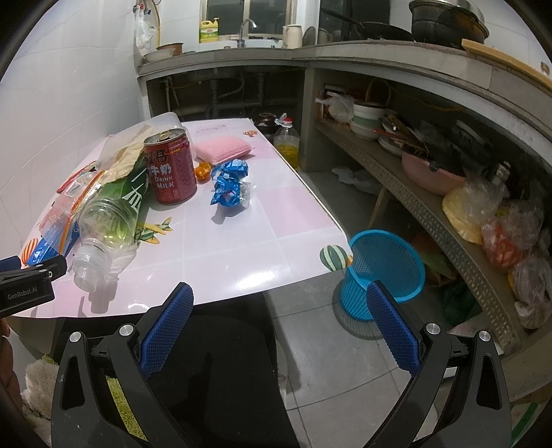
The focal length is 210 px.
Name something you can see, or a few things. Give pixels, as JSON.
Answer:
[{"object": "blue mesh basket", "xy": [383, 269]}]

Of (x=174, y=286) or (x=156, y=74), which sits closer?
(x=174, y=286)

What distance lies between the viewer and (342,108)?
942mm

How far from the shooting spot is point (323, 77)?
91.9 cm

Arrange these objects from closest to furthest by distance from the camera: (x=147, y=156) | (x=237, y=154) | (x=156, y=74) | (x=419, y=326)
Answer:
1. (x=419, y=326)
2. (x=147, y=156)
3. (x=237, y=154)
4. (x=156, y=74)

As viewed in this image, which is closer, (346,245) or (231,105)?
(346,245)

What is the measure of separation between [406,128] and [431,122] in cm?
36.6

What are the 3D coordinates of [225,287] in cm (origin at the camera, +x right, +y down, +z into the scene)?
(-5.0, 5.5, 18.0)

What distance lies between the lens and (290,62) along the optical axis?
1.018 meters

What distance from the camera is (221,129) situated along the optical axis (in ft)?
1.711

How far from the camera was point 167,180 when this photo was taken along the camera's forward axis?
0.241m

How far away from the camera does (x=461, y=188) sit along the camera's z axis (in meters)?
0.445

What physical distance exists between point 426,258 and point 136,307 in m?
0.831

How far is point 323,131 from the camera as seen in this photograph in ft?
3.403

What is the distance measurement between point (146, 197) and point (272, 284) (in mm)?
245

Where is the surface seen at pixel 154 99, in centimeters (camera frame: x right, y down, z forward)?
(-86.5, -86.5, 106.3)

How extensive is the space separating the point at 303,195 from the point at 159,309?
0.242 meters

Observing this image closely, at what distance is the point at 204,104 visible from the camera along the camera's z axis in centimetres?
144.5
